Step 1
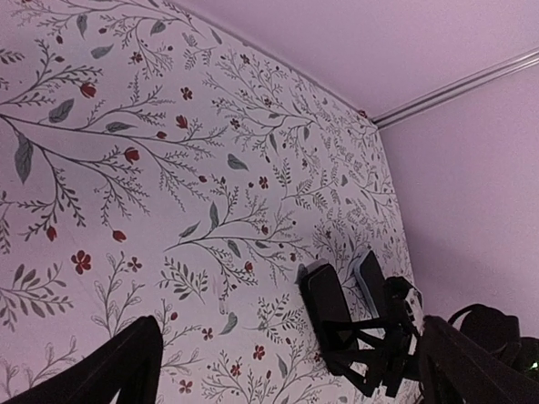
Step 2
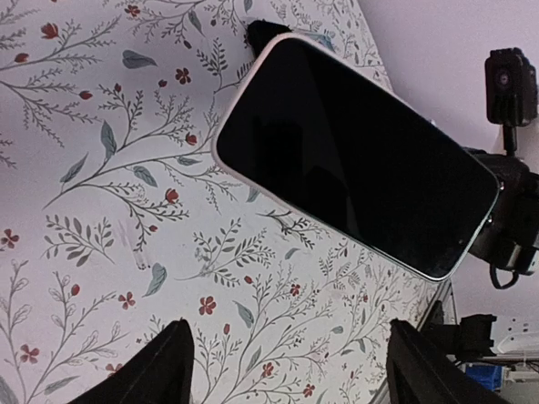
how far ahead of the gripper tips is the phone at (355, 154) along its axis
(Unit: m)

~0.072 metres.

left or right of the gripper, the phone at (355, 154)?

Right.

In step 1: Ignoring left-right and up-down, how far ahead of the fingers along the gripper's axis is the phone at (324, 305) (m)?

~0.214 metres.

